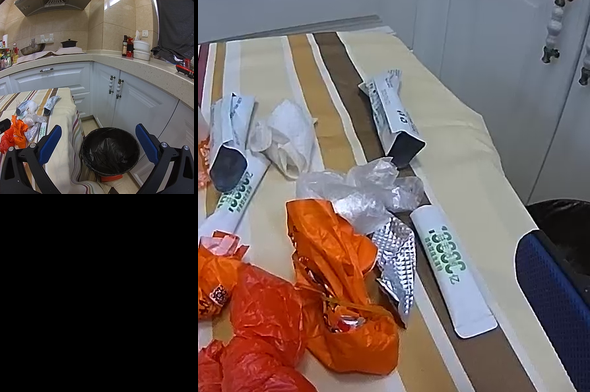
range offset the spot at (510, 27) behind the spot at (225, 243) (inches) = 17
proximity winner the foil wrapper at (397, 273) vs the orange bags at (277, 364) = orange bags
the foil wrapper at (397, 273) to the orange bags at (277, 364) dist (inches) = 3
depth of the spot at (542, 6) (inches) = 22
